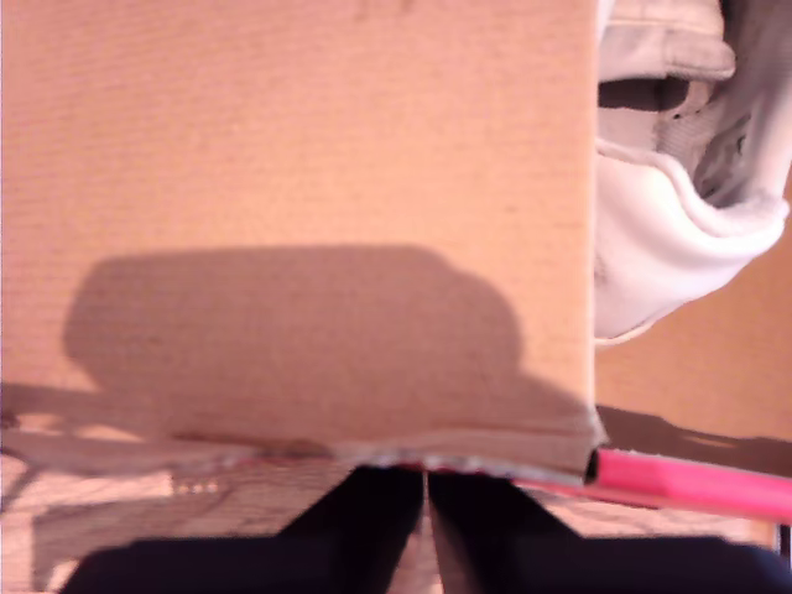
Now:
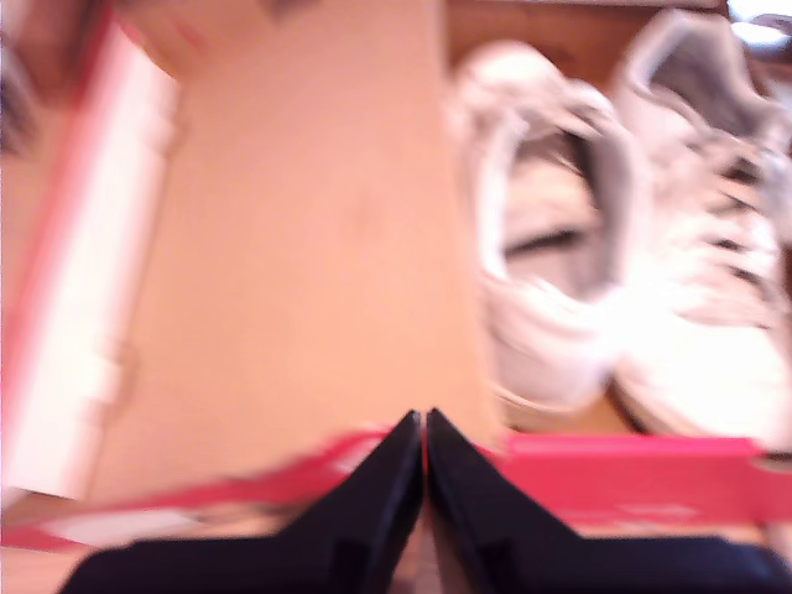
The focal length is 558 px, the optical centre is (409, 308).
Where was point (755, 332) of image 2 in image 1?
out of view
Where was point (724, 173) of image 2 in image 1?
out of view
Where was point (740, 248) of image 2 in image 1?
out of view
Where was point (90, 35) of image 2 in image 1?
out of view
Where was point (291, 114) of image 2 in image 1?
out of view
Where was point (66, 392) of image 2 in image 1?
out of view
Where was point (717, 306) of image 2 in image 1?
out of view
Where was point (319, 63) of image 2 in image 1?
out of view
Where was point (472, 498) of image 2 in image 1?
on the gripper
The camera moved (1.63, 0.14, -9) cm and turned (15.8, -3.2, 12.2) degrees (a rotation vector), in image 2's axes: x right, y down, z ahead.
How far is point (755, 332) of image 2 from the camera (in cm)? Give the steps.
Same point in image 1: out of view, so can't triangulate
Depth ~ 28.9 cm
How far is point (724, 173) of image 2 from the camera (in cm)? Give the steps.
Same point in image 1: out of view, so can't triangulate
Depth ~ 28.2 cm
